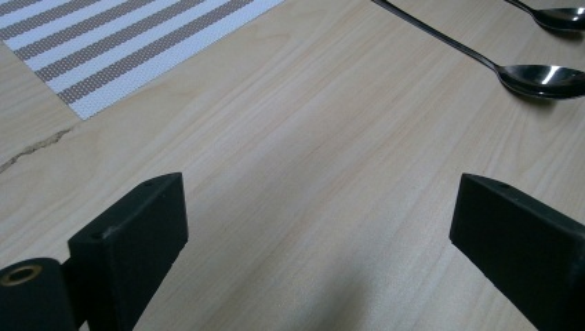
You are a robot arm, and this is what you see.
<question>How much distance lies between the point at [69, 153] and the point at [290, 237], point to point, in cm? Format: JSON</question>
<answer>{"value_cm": 11.7}</answer>
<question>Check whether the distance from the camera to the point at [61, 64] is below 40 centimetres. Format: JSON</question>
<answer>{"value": true}</answer>
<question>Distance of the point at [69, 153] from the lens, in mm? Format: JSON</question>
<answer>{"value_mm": 148}</answer>
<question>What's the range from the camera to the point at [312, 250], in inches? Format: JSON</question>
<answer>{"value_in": 5.4}</answer>
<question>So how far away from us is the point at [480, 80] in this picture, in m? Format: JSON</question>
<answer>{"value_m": 0.205}</answer>
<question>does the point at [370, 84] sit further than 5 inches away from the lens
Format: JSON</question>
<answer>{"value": true}</answer>
